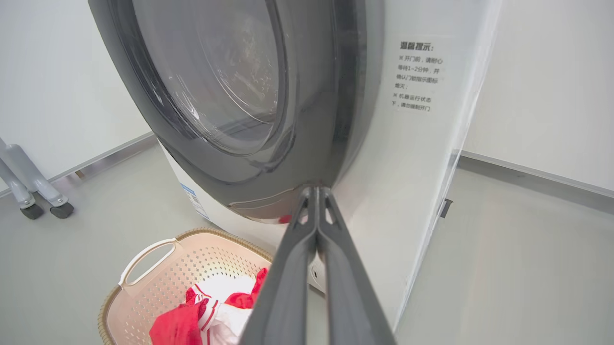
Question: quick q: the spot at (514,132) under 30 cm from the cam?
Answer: no

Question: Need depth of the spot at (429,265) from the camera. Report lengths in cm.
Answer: 50.7 cm

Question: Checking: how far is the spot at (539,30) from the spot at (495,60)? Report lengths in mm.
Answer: 94 mm

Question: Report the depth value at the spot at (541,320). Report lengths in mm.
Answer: 400 mm

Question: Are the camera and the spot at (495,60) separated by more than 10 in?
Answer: yes

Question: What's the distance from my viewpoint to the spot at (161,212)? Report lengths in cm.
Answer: 69.4 cm

